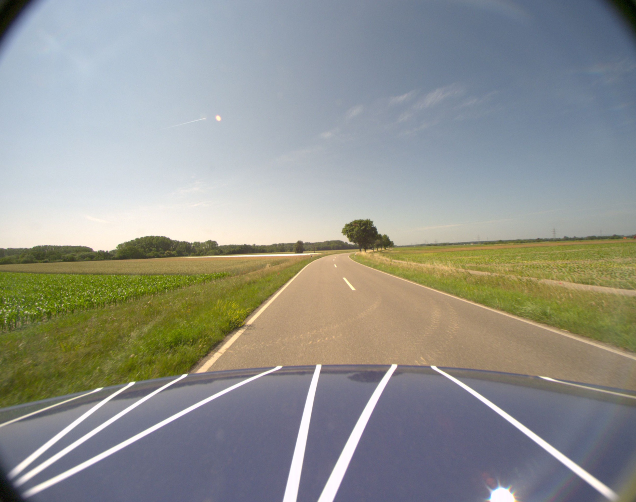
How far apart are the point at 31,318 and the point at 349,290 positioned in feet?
39.7

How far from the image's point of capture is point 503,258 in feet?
121

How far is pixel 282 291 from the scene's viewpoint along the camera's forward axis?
30.6ft

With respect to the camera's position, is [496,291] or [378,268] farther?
[378,268]

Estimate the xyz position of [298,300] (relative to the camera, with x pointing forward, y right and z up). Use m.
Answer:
(7.63, -0.72, -1.59)

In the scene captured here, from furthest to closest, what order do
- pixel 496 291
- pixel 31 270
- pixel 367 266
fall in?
pixel 31 270 > pixel 367 266 > pixel 496 291

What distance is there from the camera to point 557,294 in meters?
6.98

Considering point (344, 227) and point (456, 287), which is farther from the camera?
point (344, 227)

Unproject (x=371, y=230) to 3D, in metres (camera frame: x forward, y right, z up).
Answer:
(62.59, 14.52, 6.39)

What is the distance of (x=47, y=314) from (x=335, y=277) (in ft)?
40.2

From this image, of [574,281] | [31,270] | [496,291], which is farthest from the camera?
[31,270]

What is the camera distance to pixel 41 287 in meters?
19.4

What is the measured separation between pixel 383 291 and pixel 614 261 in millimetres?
33874

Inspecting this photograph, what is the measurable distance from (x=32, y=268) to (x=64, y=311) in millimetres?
74591

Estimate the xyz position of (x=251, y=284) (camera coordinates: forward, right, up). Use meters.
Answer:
(11.26, -3.40, -1.55)

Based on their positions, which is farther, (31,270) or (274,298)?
(31,270)

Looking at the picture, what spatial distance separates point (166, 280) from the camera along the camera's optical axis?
20.3 m

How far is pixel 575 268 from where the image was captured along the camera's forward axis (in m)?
20.6

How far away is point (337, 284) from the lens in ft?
36.3

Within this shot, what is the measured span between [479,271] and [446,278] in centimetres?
990

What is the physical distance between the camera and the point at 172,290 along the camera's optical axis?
13.7m

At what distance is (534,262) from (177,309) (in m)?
38.8

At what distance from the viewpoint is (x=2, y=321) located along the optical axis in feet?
22.0
